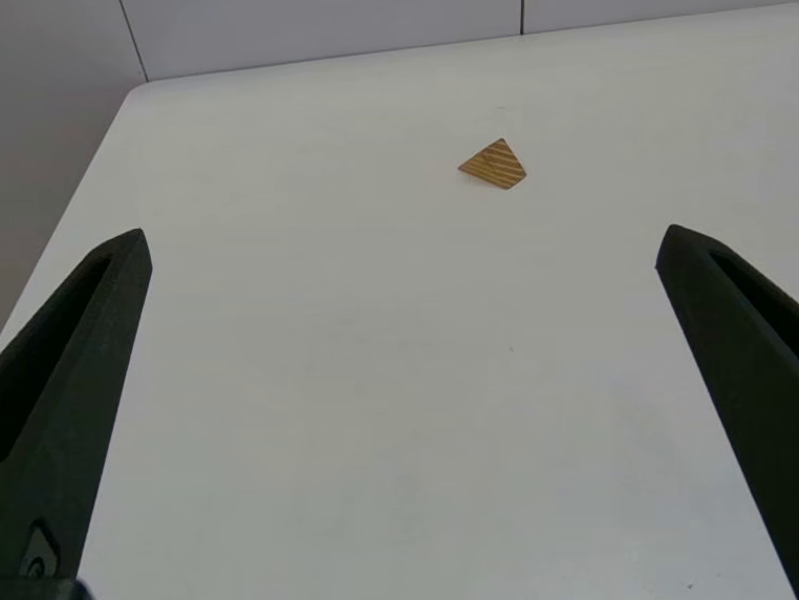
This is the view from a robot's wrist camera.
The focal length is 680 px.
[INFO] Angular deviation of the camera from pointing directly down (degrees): 47
